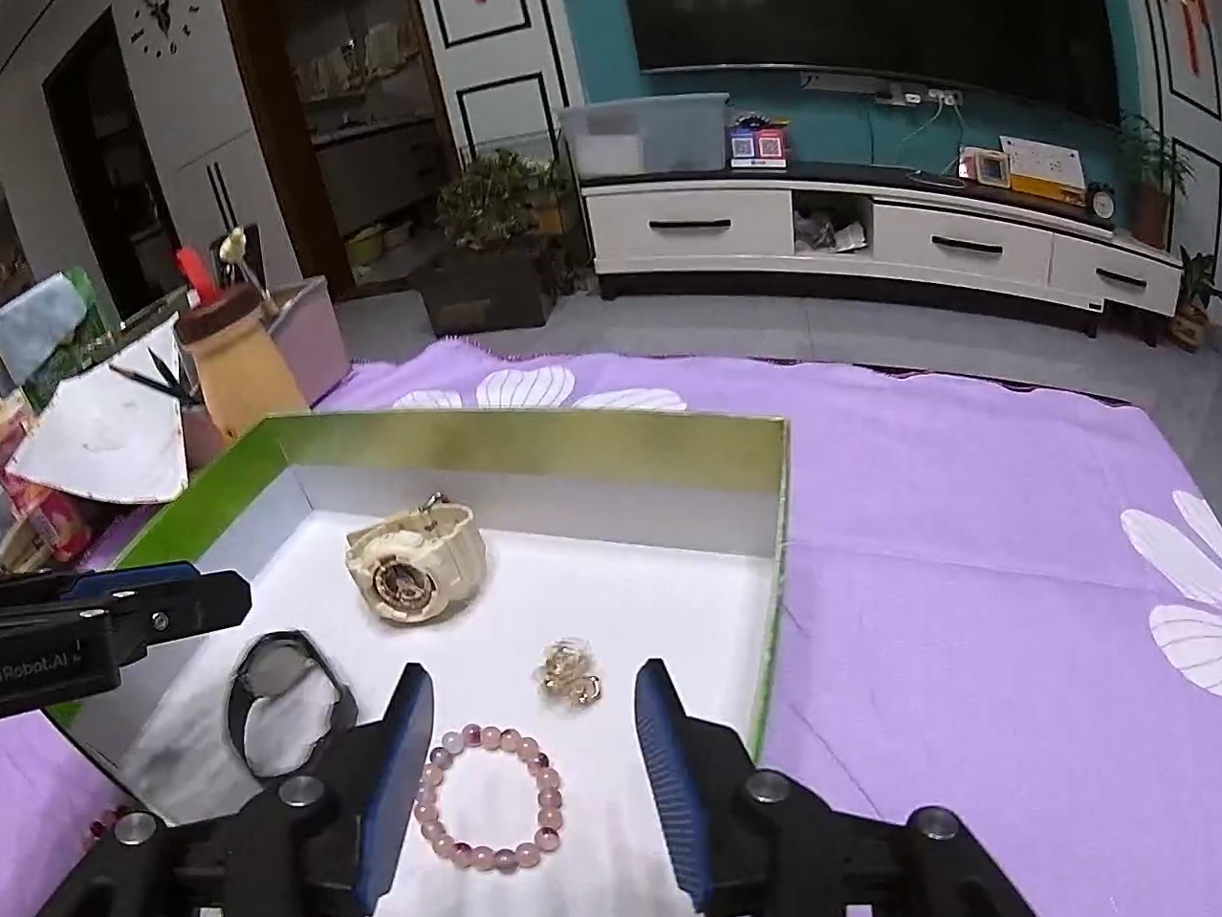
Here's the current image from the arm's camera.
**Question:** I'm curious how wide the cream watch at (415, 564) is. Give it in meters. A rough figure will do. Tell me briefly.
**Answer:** About 0.06 metres across.

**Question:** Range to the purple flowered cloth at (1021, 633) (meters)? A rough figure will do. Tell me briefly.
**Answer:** Its depth is about 0.18 metres.

